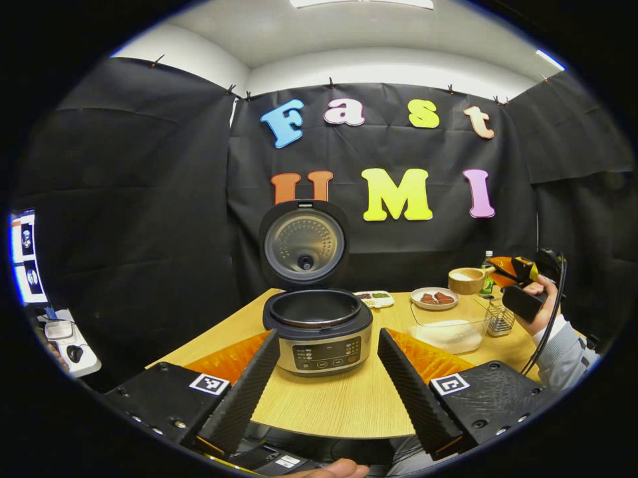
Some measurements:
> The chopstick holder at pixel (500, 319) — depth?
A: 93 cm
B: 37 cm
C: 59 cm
B: 37 cm
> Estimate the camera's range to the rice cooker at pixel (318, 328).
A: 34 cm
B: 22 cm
A: 34 cm
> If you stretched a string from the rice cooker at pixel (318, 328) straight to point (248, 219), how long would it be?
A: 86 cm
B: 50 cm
A: 86 cm
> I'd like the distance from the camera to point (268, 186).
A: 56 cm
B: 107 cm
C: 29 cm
B: 107 cm
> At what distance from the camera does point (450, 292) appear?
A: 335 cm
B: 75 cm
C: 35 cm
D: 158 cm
B: 75 cm
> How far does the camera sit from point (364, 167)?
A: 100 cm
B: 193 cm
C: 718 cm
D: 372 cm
A: 100 cm
